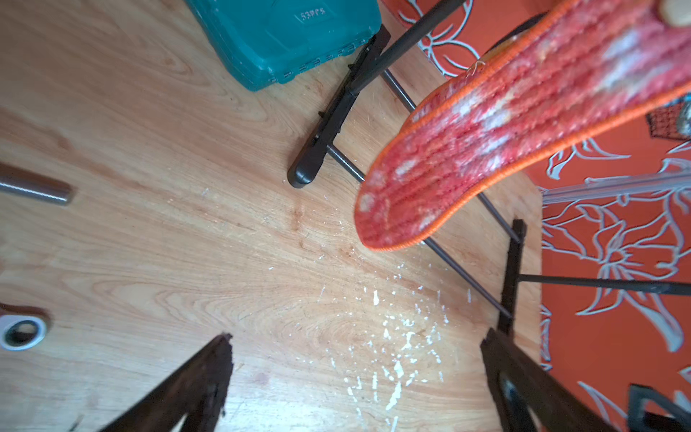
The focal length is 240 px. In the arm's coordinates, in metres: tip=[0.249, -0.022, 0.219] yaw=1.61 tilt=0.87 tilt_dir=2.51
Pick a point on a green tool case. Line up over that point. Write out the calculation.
Green tool case: at (270, 38)
Going straight down, the gripper lands at: (235, 289)
Gap right in the picture ≈ 0.003 m
Gap up in the picture ≈ 0.242 m
Picture right, in the arm's axes = (cos(yaw), sin(yaw)) = (cos(1.61), sin(1.61)) = (-0.039, 0.999)
Picture up, in the arm's axes = (-sin(yaw), cos(yaw)) = (-0.999, -0.039)
Move = gap right × picture right + gap up × picture up = 0.003 × (-0.039, 0.999) + 0.242 × (-0.999, -0.039) = (-0.242, -0.006) m
Target = tip + move = (0.249, -0.022) + (-0.242, -0.006) = (0.007, -0.028) m
Distance to move = √((-0.242)² + (-0.006)²) = 0.242 m
Lined up already (within 0.02 m)? 0.242 ≥ 0.02, so no
